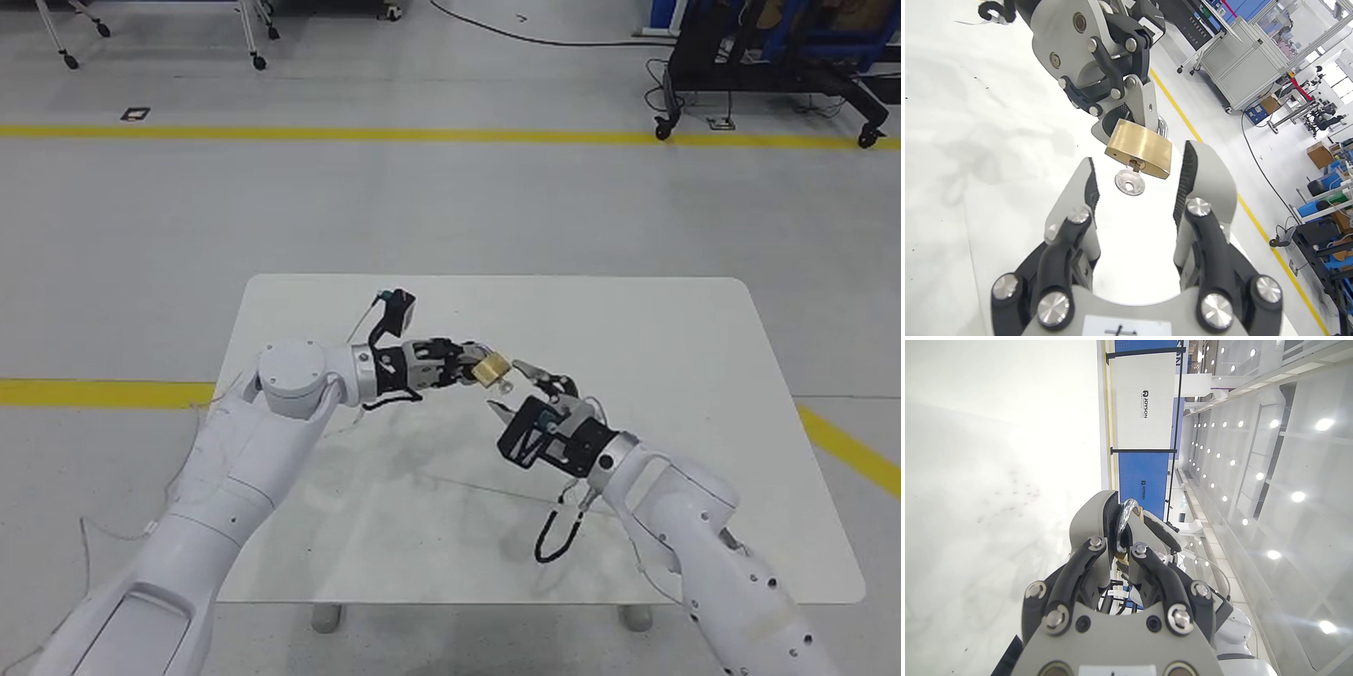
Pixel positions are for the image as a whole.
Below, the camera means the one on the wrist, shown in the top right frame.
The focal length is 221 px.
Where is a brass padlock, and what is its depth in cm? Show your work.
Pixel: (1138, 150)
Edges: (1110, 135), (1170, 162)
Size in the image = √((1170 - 1110)² + (162 - 135)²) = 66 px
Actual size ≈ 4.6 cm
Depth = focal length · actual size / size in the image = 221 · 4.6 / 66 = 15.4 cm
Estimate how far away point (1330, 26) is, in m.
2.401
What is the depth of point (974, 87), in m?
0.322
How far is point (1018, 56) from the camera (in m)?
0.400
